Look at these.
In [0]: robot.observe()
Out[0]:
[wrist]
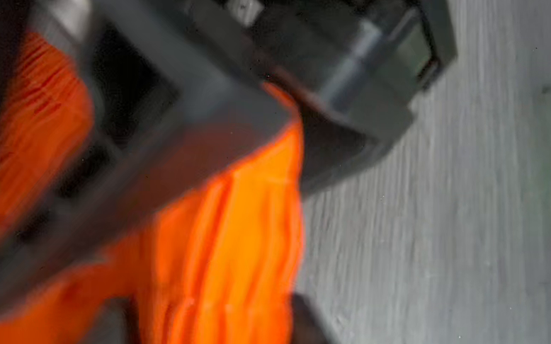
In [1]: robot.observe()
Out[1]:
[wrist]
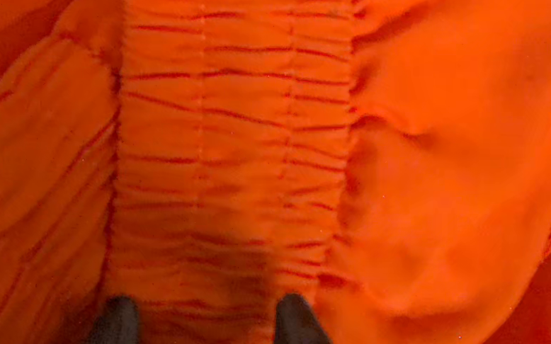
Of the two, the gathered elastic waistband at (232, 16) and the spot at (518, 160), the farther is the spot at (518, 160).
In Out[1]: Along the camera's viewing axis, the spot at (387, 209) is 11.5 cm out.
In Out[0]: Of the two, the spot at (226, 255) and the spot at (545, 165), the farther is the spot at (545, 165).
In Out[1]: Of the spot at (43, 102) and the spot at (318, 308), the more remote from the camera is the spot at (318, 308).
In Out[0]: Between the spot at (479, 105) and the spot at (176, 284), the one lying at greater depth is the spot at (479, 105).
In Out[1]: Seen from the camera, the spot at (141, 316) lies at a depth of 9.4 cm.
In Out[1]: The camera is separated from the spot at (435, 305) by 13.6 cm.
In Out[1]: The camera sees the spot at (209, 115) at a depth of 9.2 cm.
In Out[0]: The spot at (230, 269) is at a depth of 8.1 cm.
